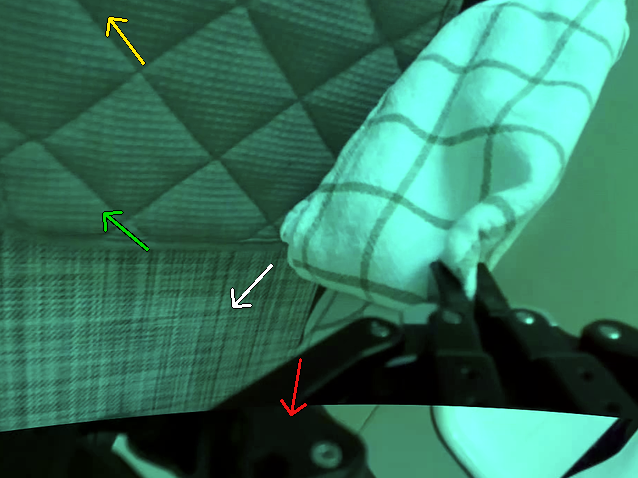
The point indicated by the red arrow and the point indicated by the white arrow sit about 24.5cm from each other.
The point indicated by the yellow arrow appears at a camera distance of 21.4cm.
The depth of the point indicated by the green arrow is 25.8cm.
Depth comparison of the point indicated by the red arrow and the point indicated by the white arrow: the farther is the point indicated by the white arrow.
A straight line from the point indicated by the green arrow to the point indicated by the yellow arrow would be 9.1cm long.
